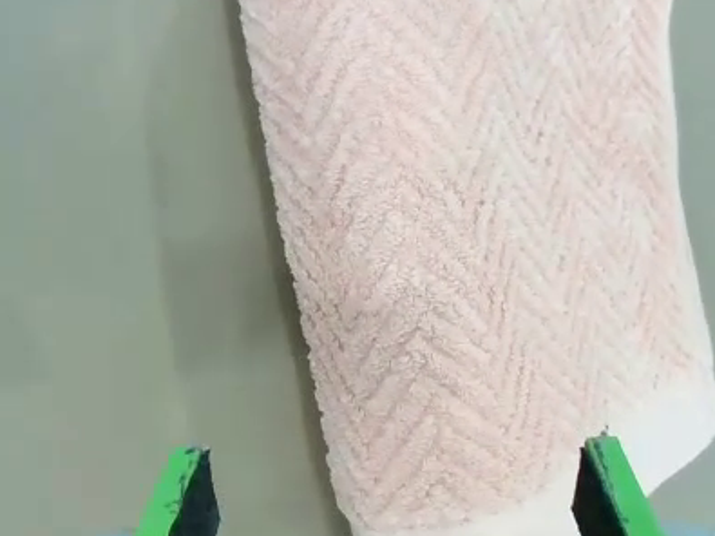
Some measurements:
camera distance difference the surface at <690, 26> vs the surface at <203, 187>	0.198 m
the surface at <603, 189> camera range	0.255 m
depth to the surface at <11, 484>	0.186 m
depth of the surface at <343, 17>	0.196 m
